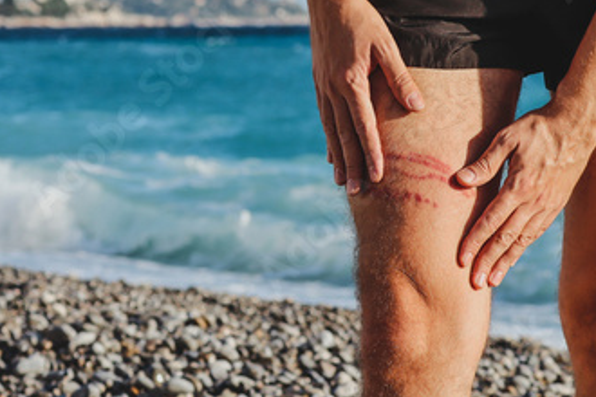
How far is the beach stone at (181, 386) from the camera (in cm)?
372.9
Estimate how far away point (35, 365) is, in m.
3.969
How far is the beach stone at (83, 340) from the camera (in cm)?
424.6
